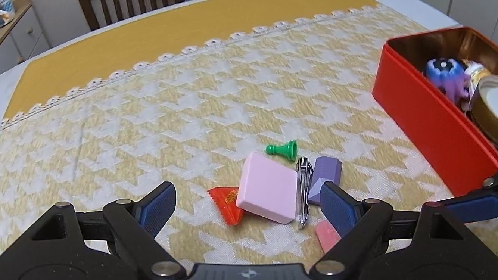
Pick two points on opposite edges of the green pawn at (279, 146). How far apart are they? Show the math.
Actual size ≈ 2.4 cm
Edge pixels: (270, 144), (297, 152)
Apparent size = √((297 − 270)² + (152 − 144)²) = 28 px
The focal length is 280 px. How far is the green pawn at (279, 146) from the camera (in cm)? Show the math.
Depth = focal length × actual size ÷ apparent size = 280 × 2.4 ÷ 28 = 24.0 cm
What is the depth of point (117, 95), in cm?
31.4
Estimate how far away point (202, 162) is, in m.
0.24
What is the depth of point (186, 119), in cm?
27.5
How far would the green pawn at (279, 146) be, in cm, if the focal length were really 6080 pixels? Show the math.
Depth = focal length × actual size ÷ apparent size = 6080 × 2.4 ÷ 28 = 521.1 cm
